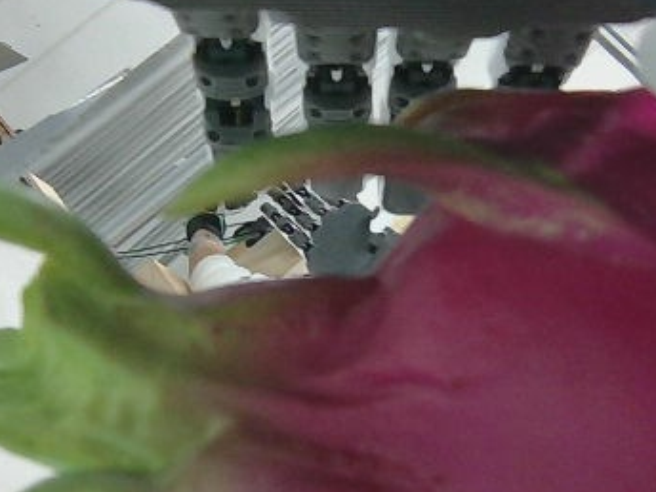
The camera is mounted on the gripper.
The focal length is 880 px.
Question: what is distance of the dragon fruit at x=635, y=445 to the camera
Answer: 96 mm

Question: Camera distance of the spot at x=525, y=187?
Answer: 104 mm

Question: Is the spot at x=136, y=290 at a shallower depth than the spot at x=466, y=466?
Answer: no

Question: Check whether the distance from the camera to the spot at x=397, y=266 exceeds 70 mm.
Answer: yes

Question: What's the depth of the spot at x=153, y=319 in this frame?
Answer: 119 mm

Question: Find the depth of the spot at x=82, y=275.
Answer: 125 mm

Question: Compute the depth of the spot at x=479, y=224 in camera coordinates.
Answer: 109 mm

